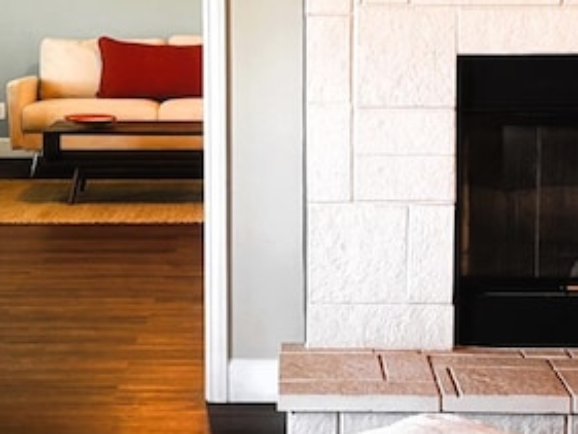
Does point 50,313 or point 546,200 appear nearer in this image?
point 546,200

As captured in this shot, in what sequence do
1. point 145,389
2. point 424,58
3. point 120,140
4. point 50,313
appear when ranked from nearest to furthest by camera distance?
point 424,58
point 145,389
point 50,313
point 120,140

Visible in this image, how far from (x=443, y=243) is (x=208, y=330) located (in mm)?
838

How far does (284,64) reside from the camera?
3.81 m

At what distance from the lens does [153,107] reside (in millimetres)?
8008

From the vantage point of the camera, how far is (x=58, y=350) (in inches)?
177

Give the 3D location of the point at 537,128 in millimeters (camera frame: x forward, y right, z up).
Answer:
(3460, 636, 226)

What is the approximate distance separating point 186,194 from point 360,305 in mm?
4511

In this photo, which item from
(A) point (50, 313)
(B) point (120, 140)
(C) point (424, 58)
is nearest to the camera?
(C) point (424, 58)

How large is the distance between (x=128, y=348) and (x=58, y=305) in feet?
2.34

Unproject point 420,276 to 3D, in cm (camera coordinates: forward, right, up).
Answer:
(343, 33, -15)

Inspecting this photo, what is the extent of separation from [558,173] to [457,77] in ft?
1.22

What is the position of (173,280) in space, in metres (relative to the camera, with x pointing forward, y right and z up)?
(5.54, -0.47, -0.26)

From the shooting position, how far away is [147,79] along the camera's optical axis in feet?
27.6

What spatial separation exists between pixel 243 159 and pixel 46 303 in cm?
162

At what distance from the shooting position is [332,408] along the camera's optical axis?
119 inches

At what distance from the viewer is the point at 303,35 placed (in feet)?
12.3

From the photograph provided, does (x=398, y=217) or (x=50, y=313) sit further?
(x=50, y=313)

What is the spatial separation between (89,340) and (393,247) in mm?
1561

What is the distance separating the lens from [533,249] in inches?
139

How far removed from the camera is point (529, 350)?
3465 millimetres

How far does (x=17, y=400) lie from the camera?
3958 millimetres

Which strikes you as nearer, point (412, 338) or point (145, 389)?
point (412, 338)
